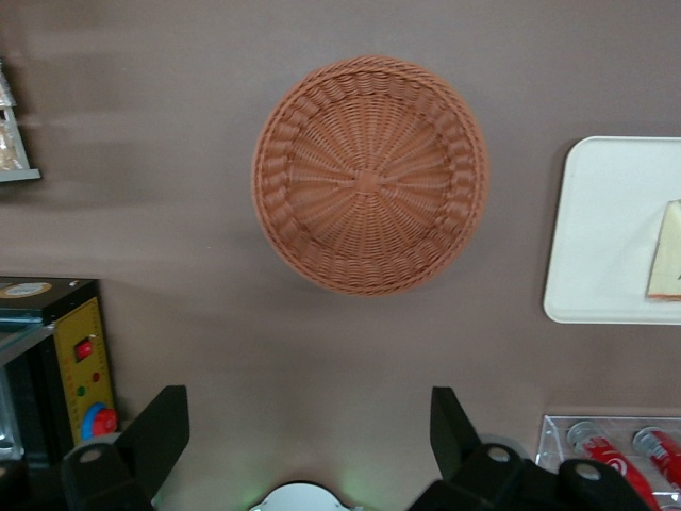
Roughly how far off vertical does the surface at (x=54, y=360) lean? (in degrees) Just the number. 13
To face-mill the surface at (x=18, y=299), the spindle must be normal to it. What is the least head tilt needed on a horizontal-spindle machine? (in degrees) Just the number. 0
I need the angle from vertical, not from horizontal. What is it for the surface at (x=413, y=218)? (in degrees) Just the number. 84
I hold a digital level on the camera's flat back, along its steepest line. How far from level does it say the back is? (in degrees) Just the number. 16
